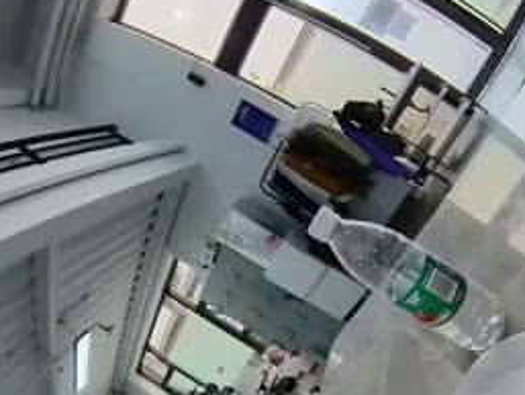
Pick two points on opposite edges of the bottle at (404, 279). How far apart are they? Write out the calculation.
Actual span ≈ 6.1 cm
Edges: (392, 299), (423, 251)
Span in the image = sqrt((423 - 392)^2 + (299 - 251)^2) = 57 px
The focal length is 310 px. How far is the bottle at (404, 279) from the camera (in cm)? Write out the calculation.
Depth = focal length * actual span / span in the image = 310 * 6.1 / 57 = 33.2 cm
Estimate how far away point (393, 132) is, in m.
2.947
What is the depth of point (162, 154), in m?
3.485
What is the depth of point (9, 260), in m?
1.682
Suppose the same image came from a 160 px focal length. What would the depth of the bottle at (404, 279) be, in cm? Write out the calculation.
Depth = focal length * actual span / span in the image = 160 * 6.1 / 57 = 17.1 cm
